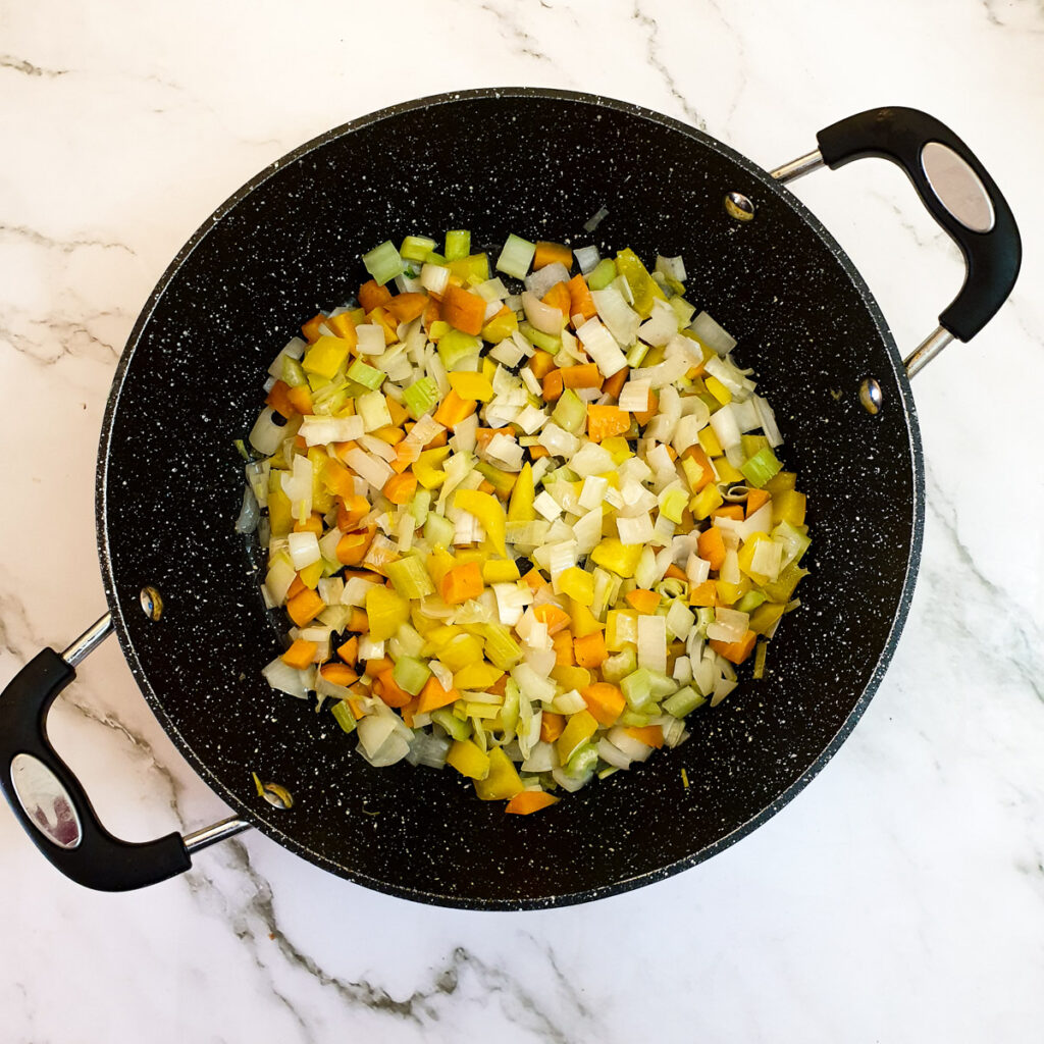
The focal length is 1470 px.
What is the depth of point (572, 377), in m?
0.556
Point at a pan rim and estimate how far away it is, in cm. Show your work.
Pixel: (621, 882)
Endpoints: (114, 619), (909, 387)
Apparent size = √((909 - 114)² + (619 - 387)²) = 828 px
Real size ≈ 28.4 cm
Depth = focal length × real size / apparent size = 1470 × 28.4 / 828 = 50.4 cm
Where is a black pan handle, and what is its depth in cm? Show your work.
Pixel: (943, 201)
Endpoints: (874, 109), (1009, 293)
Apparent size = √((1009 - 874)² + (293 - 109)²) = 228 px
Real size ≈ 7.7 cm
Depth = focal length × real size / apparent size = 1470 × 7.7 / 228 = 49.6 cm
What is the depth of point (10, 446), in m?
0.560
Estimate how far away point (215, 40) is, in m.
0.567
